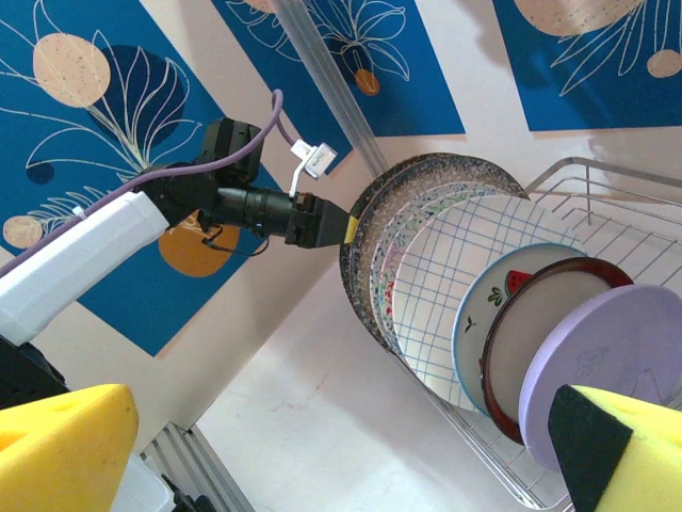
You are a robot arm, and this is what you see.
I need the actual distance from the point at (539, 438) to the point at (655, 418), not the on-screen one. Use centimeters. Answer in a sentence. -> Going straight from the point at (539, 438) to the point at (655, 418) covers 33 cm.
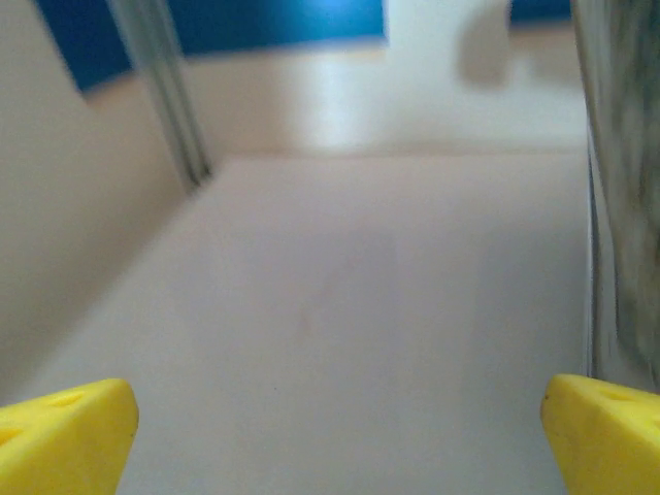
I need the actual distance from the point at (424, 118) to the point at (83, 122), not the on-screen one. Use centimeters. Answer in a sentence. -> Going straight from the point at (424, 118) to the point at (83, 122) covers 37 cm.
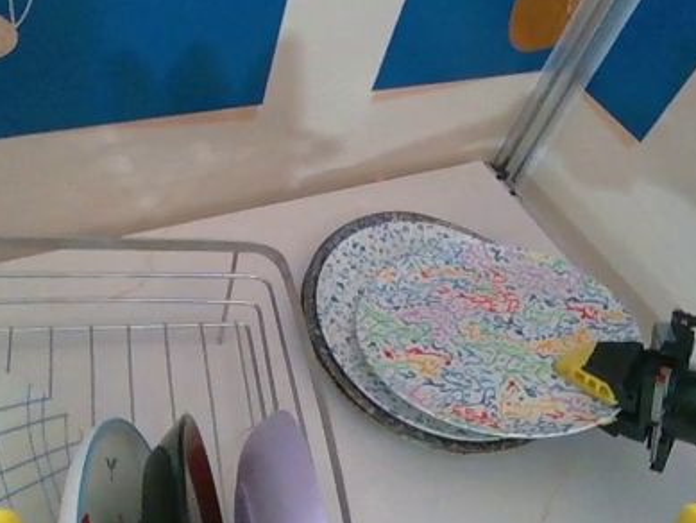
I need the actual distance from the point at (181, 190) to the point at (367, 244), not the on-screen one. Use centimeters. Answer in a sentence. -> Going straight from the point at (181, 190) to the point at (367, 244) covers 19 cm.
